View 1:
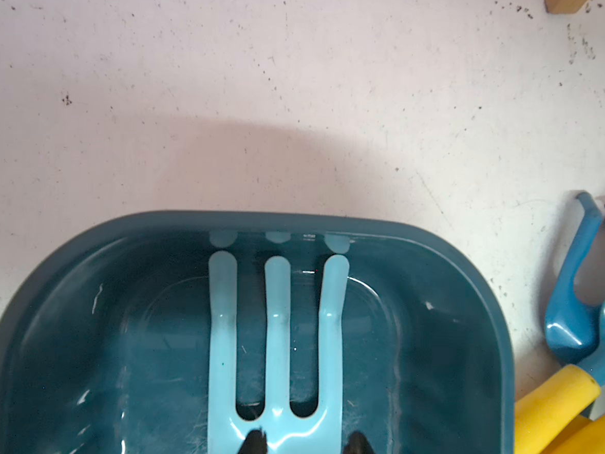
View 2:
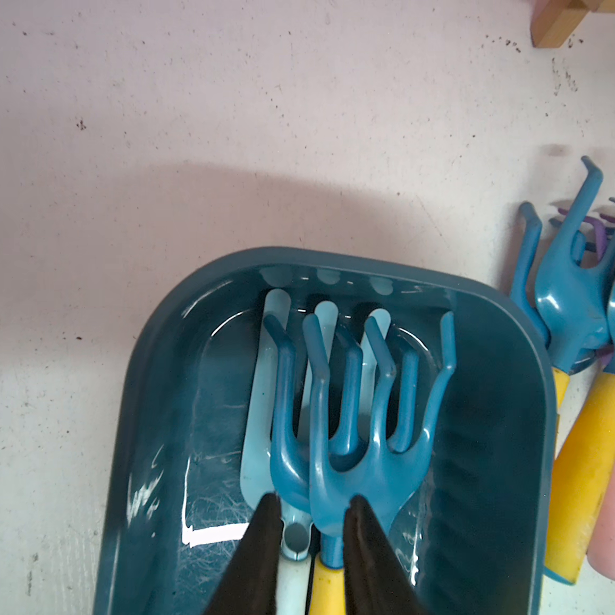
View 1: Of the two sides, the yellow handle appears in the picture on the right.
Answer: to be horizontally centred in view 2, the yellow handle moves left.
